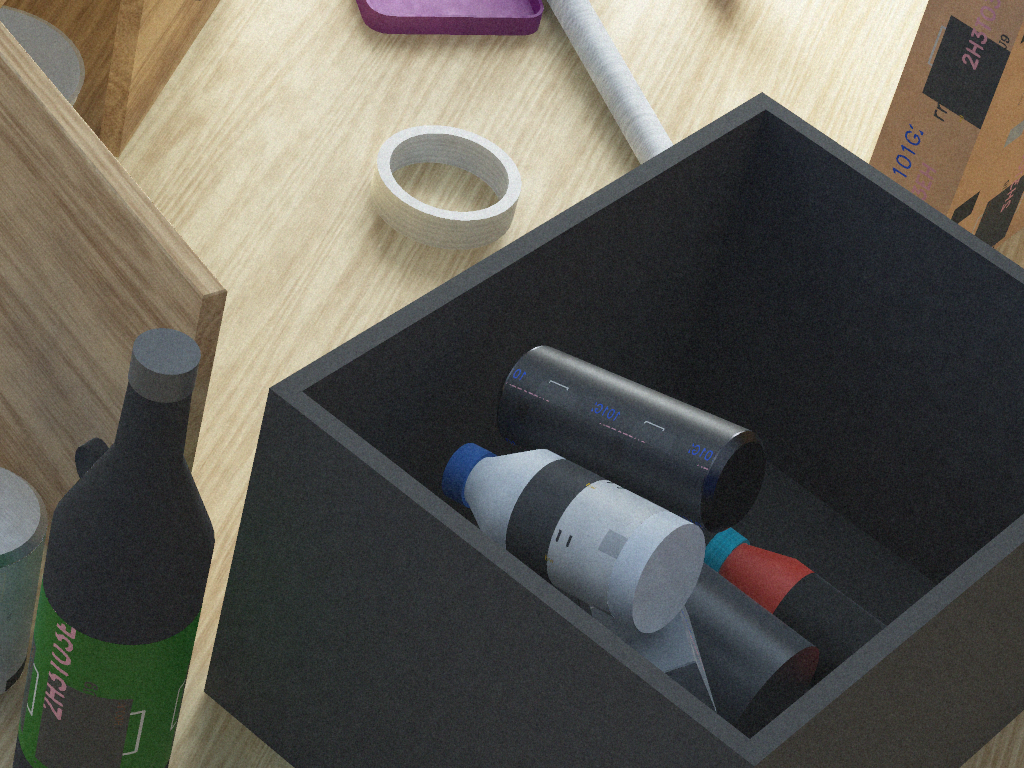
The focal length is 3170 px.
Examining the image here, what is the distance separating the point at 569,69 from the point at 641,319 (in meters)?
0.371

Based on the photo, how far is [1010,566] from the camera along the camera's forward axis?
1552mm

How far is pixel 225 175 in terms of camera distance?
1.968 meters

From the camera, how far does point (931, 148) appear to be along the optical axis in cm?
193.3

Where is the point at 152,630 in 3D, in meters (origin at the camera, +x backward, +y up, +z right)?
(-1.466, -0.114, -0.166)

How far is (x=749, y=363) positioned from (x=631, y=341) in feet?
0.278

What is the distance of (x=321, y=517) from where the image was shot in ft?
5.012

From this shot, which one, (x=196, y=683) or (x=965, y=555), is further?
(x=965, y=555)

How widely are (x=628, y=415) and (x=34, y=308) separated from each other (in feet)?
1.052

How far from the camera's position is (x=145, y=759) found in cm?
153.5

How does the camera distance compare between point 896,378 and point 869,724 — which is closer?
point 869,724

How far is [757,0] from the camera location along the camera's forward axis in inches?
87.84

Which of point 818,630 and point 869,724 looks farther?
point 818,630

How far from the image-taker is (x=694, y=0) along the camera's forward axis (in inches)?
87.20

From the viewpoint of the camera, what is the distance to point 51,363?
5.376ft

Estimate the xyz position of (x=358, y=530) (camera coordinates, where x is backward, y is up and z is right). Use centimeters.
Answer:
(-151.3, -7.0, -7.3)

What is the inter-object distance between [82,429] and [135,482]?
0.211m
